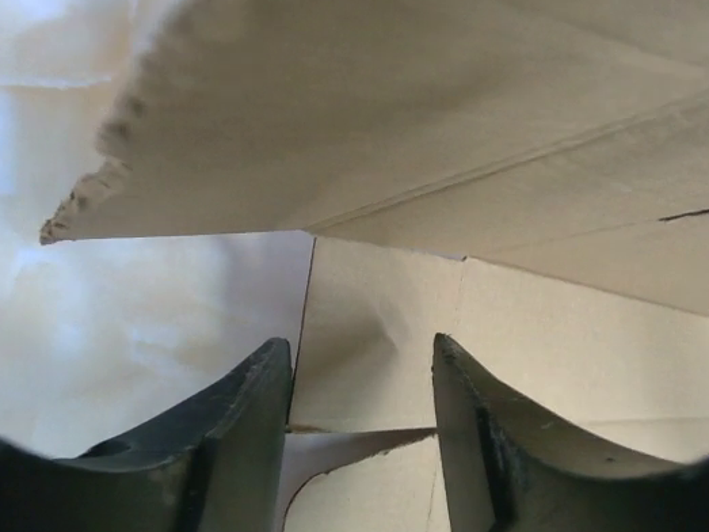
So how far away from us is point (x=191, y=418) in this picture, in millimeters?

88 millimeters

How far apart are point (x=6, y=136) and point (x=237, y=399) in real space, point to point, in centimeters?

9.1 centimeters

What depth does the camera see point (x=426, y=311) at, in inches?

7.7 inches

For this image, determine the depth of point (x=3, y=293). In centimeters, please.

12.9 centimeters

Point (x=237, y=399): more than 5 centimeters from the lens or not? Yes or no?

yes

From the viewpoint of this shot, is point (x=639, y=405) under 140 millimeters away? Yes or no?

no

